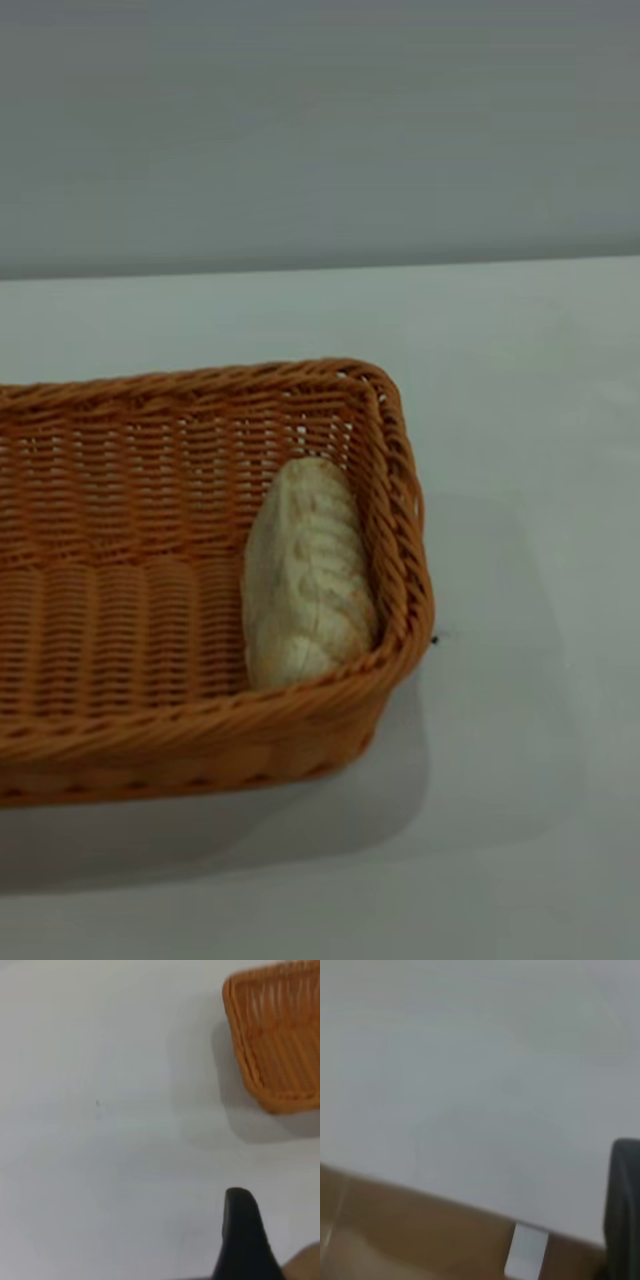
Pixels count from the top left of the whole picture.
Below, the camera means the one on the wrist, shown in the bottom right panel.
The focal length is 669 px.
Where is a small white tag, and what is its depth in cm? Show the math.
Pixel: (528, 1251)
Edge pixels: (509, 1249), (543, 1257)
Size in pixels = √((543 − 509)² + (1257 − 1249)²) = 35 px
Actual size ≈ 2.2 cm
Depth = focal length × actual size / size in pixels = 669 × 2.2 / 35 = 42.1 cm
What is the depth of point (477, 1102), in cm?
45.8
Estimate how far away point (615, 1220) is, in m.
0.120
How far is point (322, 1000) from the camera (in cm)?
48.5
